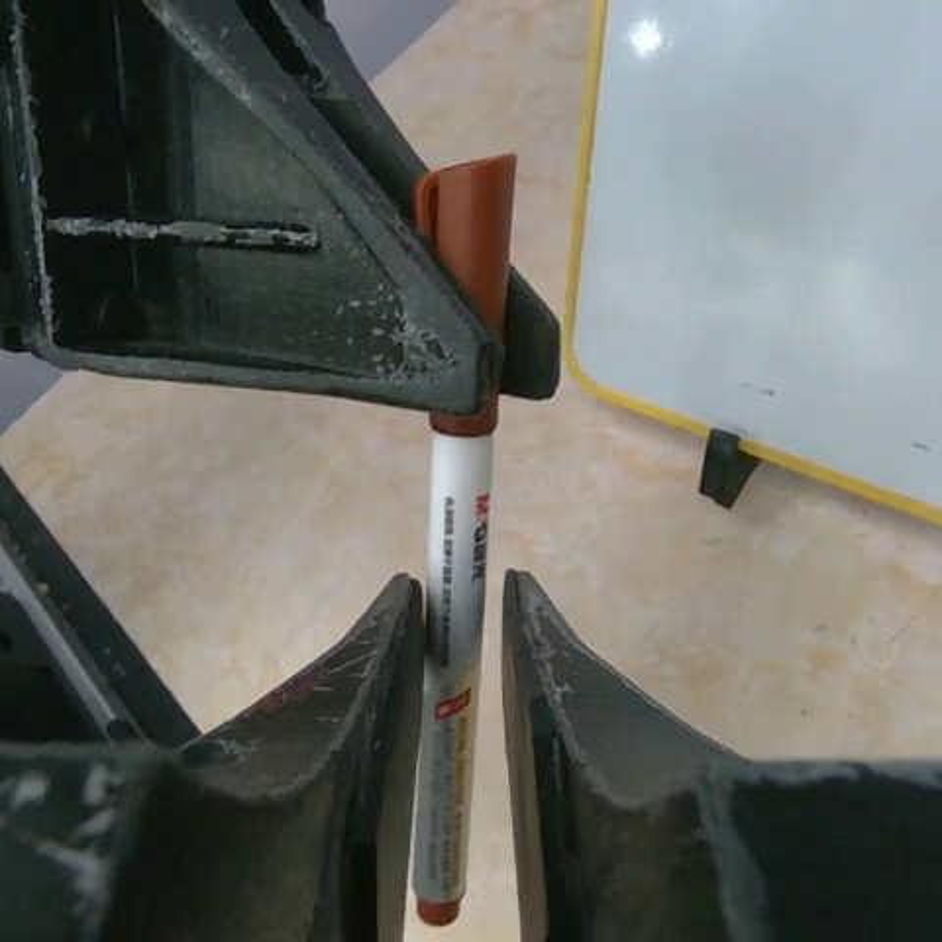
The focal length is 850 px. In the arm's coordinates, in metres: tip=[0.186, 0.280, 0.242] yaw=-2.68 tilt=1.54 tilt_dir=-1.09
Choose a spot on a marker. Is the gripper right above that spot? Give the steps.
Marker: pixel (456, 511)
Going straight down, the gripper lands at: (464, 593)
Error right in the picture ≈ 0.007 m
Error up in the picture ≈ 0.002 m
Picture right, in the arm's axes = (cos(yaw), sin(yaw)) = (cos(-2.68), sin(-2.68)) = (-0.895, -0.445)
Picture up, in the arm's axes = (-sin(yaw), cos(yaw)) = (0.445, -0.895)
Move = error right × picture right + error up × picture up = 0.007 × (-0.895, -0.445) + 0.002 × (0.445, -0.895) = (-0.005, -0.005) m
New position = tip + move = (0.186, 0.280) + (-0.005, -0.005) = (0.181, 0.275) m
Distance to move = √((-0.005)² + (-0.005)²) = 0.007 m
Lined up (within 0.02 m)? 0.007 < 0.02, so yes
